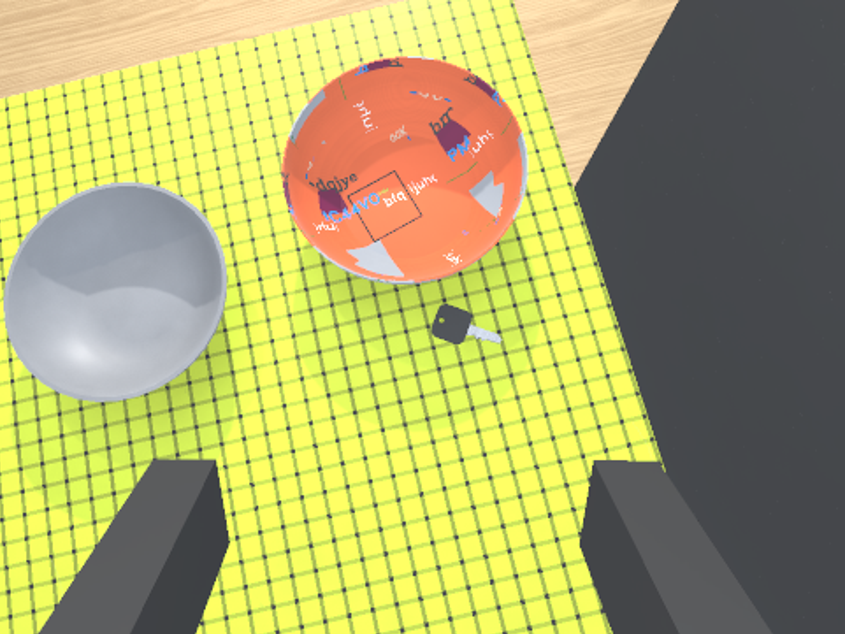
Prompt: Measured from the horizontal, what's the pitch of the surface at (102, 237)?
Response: About 39 degrees

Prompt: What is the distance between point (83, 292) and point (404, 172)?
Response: About 24.9 centimeters

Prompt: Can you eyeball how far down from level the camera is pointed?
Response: About 77 degrees

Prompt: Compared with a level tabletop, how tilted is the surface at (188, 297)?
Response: About 5 degrees

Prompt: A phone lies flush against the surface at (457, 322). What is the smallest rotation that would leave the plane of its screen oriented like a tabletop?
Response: About 0 degrees

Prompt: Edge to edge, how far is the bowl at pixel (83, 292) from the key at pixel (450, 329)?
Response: About 13.9 centimeters

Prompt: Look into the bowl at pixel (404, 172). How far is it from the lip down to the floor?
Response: About 4.6 centimeters

